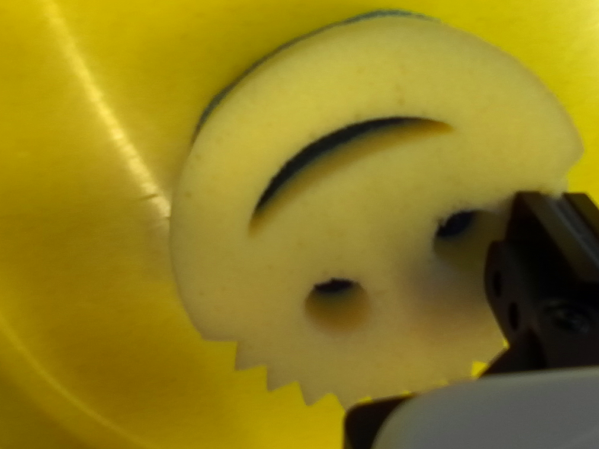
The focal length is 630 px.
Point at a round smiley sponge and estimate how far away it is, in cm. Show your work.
Position in the image: (373, 143)
Endpoints: (293, 381), (437, 21)
Span in the image = √((437 − 293)² + (381 − 21)²) = 388 px
Actual span ≈ 9.7 cm
Distance from the camera = focal length × actual span / span in the image = 630 × 9.7 / 388 = 15.8 cm
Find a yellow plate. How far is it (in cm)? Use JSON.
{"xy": [53, 27], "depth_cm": 16.2}
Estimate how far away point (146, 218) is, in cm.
18.7
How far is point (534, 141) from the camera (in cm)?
14.3
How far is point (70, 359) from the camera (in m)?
0.205
